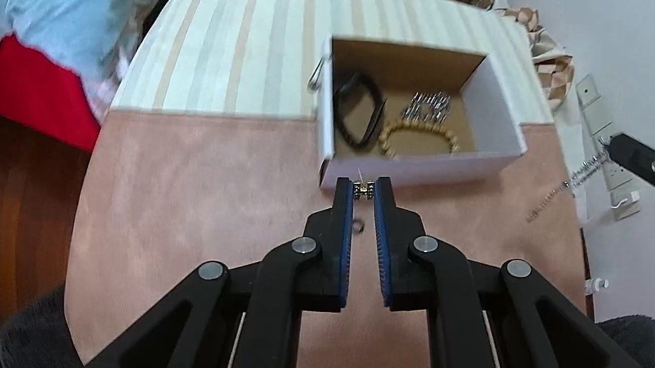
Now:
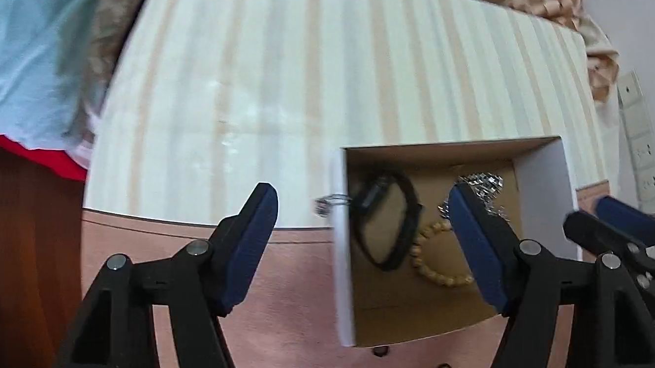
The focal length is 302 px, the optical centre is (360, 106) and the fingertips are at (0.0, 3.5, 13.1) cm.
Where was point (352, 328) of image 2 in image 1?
[332, 144]
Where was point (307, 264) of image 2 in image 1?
[296, 143]
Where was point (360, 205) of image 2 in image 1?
[340, 89]
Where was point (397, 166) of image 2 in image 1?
[370, 76]
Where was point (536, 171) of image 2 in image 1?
[475, 90]
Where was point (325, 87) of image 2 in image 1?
[317, 34]
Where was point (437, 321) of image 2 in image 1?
[401, 166]
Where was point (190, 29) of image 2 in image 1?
out of view
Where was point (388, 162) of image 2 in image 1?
[362, 67]
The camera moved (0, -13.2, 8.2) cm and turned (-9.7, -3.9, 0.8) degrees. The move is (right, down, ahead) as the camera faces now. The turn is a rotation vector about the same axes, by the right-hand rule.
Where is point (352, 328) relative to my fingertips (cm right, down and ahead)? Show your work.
Same point in image 1: (332, 144)
Lens distortion: too large to triangulate
Estimated depth ≈ 13.2 cm
Right of the camera ≈ -0.4 cm
Down from the camera ≈ 12.1 cm
From the fingertips = (right, down, depth) − fingertips = (-0.4, 12.1, 13.2) − (0.0, 3.5, 13.1) = (-0.4, 8.6, 0.1) cm
If I closed now, would that point be between the fingertips? no
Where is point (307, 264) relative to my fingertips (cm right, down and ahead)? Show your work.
Same point in image 1: (296, 143)
Lens distortion: too large to triangulate
Estimated depth ≈ 20.4 cm
Right of the camera ≈ -4.0 cm
Down from the camera ≈ 11.9 cm
From the fingertips = (right, down, depth) − fingertips = (-4.0, 11.9, 20.4) − (0.0, 3.5, 13.1) = (-4.0, 8.4, 7.3) cm
If I closed now, would that point be between the fingertips? no
